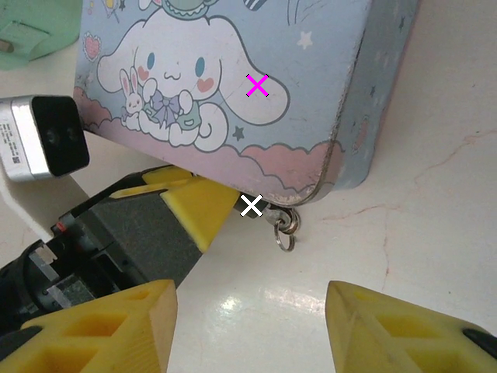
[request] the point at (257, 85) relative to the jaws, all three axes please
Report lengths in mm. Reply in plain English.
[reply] 2 mm to the right, 54 mm up and 54 mm forward, gripper frame.
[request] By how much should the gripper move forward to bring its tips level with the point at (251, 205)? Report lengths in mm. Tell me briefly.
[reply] 94 mm in the pointing direction.
